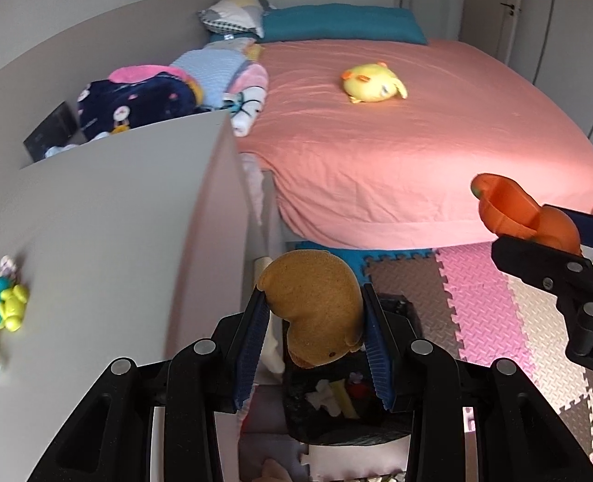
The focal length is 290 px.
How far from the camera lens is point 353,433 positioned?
50.6 centimetres

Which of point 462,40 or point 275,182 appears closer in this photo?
point 275,182

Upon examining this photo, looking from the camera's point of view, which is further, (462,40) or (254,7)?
(462,40)

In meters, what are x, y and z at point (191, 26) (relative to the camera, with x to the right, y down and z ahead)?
(-0.601, -1.156, 1.151)

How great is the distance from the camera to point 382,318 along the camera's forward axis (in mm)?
90

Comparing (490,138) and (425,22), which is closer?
(490,138)

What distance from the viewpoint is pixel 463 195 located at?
2.595 ft

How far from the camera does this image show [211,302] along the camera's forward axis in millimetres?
251

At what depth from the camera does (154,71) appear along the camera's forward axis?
539 mm

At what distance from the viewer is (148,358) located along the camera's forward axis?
5.97 inches

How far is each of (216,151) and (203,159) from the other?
0.96 inches

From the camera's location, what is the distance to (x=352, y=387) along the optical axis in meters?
0.750

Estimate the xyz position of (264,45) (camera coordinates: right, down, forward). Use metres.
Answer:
(-0.212, -1.175, 1.423)

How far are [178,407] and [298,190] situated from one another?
75.7 cm

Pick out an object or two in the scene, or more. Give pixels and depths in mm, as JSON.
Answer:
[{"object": "brown sponge-like toy", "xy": [314, 304], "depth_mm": 100}, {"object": "pink sheet", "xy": [406, 142], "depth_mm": 723}, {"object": "grey table", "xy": [96, 230], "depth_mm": 223}, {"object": "black bin bag", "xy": [342, 397], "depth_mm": 735}, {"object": "yellow plush", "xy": [374, 82], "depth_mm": 806}, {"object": "orange toy", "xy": [522, 212], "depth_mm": 109}]

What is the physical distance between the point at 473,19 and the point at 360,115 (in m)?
2.706

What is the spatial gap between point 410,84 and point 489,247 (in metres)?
0.755

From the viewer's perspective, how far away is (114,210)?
237 mm
